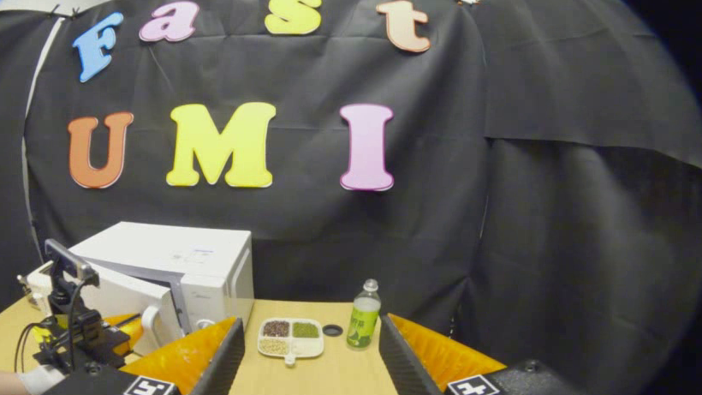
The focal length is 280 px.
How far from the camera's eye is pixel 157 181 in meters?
0.71

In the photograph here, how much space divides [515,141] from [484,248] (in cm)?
40.7

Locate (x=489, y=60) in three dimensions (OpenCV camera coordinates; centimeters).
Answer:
(52.9, -56.5, 78.8)

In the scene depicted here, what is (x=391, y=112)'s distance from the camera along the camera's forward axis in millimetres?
814

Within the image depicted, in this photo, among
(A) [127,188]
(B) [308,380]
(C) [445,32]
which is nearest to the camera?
(B) [308,380]

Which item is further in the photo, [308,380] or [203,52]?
[203,52]

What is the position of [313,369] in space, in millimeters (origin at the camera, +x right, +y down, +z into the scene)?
(-64, 420, 481)

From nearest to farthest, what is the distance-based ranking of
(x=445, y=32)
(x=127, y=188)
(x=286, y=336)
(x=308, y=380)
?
1. (x=308, y=380)
2. (x=286, y=336)
3. (x=127, y=188)
4. (x=445, y=32)

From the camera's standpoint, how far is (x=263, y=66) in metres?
0.75

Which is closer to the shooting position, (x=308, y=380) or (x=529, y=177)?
(x=308, y=380)

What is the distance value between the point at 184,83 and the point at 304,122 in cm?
43.4

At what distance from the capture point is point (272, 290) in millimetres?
843

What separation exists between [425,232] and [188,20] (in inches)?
46.31

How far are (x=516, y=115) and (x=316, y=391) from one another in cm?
97.1

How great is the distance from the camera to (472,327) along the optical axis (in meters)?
0.81

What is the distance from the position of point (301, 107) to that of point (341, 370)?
0.81 m

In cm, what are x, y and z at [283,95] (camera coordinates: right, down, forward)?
(-19.5, -36.1, 77.9)

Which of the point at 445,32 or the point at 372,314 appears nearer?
the point at 372,314

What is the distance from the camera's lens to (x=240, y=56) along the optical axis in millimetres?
728

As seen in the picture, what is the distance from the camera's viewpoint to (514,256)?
702 mm

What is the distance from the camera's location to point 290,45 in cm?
74.9

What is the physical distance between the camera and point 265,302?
0.74 metres

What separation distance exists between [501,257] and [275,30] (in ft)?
3.58
